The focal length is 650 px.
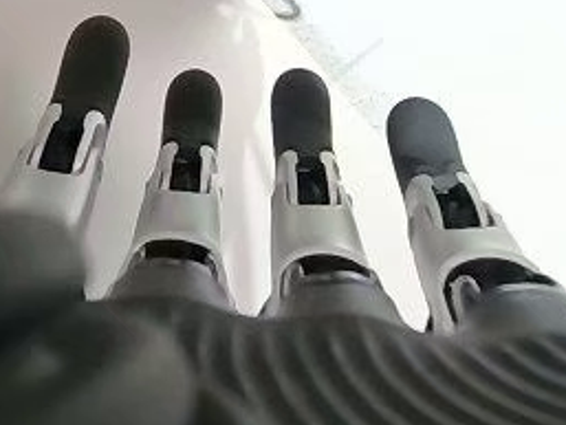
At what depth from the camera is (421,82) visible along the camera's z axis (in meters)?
0.504

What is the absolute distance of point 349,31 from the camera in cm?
49.1

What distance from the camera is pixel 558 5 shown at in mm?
477

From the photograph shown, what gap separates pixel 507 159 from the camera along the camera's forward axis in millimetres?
519
